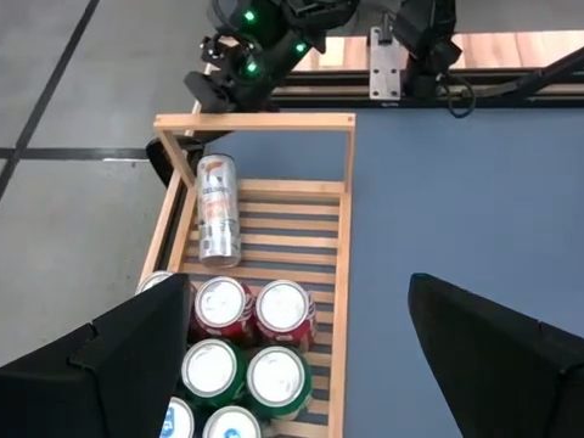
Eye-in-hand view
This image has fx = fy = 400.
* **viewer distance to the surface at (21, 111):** 76 in
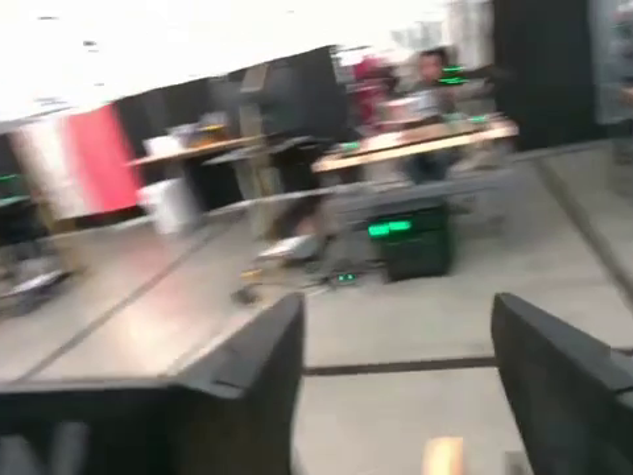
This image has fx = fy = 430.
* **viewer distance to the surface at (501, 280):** 94 in
